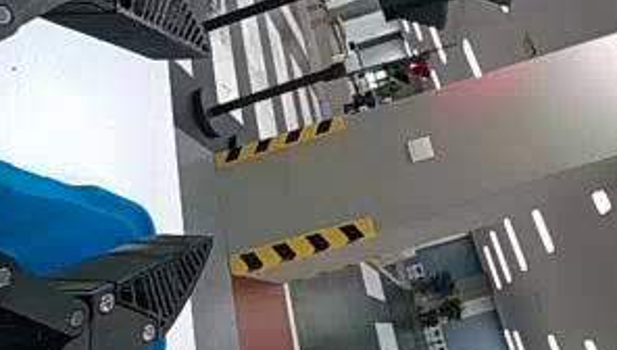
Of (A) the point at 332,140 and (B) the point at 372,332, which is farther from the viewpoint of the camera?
(B) the point at 372,332

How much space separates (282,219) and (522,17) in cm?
352.2

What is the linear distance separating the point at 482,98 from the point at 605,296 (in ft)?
11.310

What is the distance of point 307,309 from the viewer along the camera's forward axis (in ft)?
12.338

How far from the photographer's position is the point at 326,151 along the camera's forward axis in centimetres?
258.5

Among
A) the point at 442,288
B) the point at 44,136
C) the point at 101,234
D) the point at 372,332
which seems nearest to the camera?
the point at 101,234

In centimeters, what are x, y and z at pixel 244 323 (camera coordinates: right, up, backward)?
(-35.1, -84.6, -270.4)

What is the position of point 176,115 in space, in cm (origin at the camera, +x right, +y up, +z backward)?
(-69.2, 32.0, -248.3)

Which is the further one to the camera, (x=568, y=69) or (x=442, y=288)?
(x=442, y=288)

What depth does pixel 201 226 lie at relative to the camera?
2.367 meters

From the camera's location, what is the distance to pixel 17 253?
373 mm

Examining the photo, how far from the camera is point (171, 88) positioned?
8.260 ft

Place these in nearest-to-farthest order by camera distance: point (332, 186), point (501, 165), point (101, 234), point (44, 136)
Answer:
point (101, 234), point (44, 136), point (501, 165), point (332, 186)

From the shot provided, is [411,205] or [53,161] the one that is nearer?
[53,161]

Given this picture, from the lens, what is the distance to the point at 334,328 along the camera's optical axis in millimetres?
4424

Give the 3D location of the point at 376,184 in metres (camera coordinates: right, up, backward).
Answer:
(0.370, -0.049, -2.428)

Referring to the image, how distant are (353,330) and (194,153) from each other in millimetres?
3359

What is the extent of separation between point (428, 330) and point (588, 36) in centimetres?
830.8

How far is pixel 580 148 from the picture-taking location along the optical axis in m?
2.147

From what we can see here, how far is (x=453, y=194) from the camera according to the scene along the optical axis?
2283 mm

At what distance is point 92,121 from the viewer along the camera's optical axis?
19.74 inches

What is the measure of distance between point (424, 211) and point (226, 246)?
1090 millimetres

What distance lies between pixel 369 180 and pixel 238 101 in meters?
0.952
